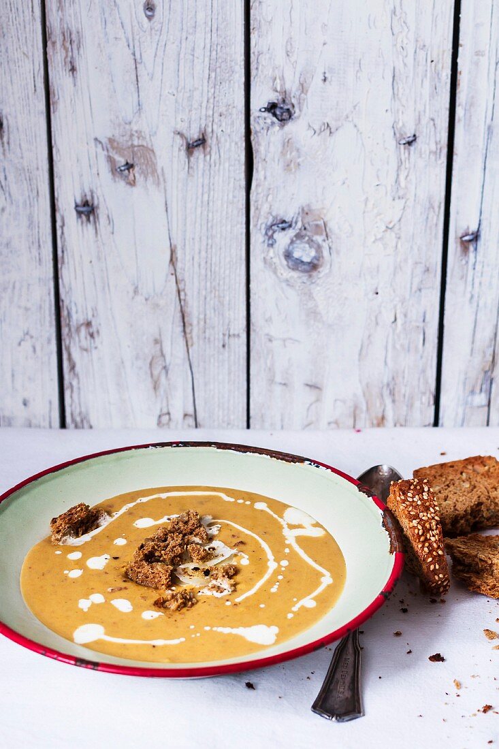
Prompt: Range to the slice of wholemeal bread at <421, 532>?
Response: 65.4 cm

Prompt: Range to the browned crouton at <75, 522>?
Response: 68.4 cm

Prompt: Range to the metal spoon at <348, 649>?
Response: 61.2 cm

Prompt: Range to point <263, 0>?
Response: 80.4 cm

Prompt: Range to point <363, 161>?
Response: 84.3 cm

Prompt: Range to point <447, 144>?
Response: 84.3 cm

Prompt: Say how far the metal spoon at <348, 649> is from the browned crouton at <75, 522>.
Response: 18.4 cm

